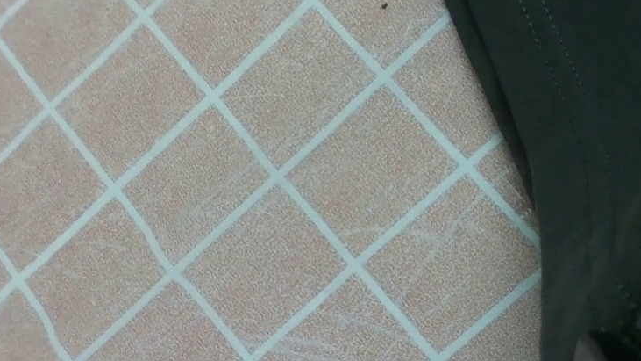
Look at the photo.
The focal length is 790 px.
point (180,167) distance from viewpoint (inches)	10.7
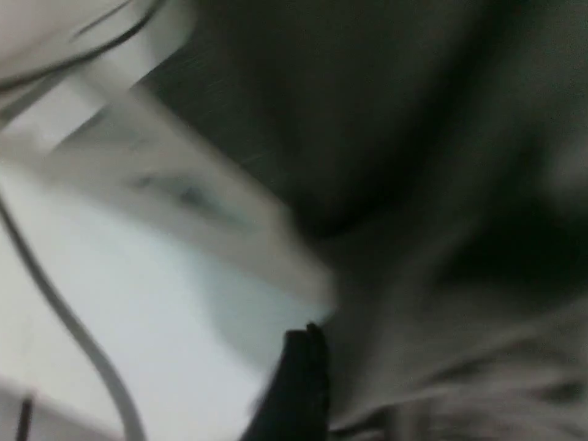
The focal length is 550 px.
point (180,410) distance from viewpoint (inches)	9.0
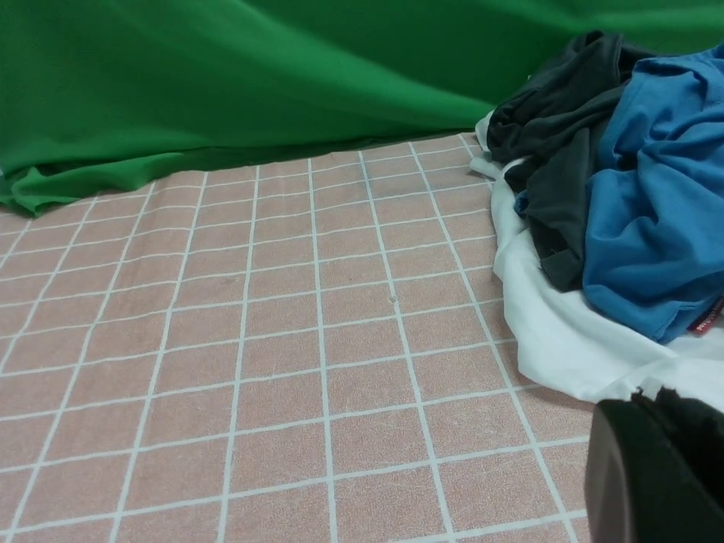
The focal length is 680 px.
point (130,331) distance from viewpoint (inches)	17.0
